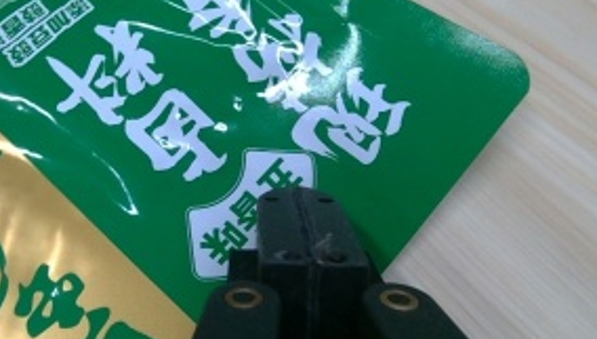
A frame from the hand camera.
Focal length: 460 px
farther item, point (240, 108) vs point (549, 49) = point (549, 49)
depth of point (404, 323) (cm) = 6.6
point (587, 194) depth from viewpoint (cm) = 12.8
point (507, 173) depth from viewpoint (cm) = 12.8
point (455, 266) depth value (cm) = 11.6
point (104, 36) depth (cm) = 11.4
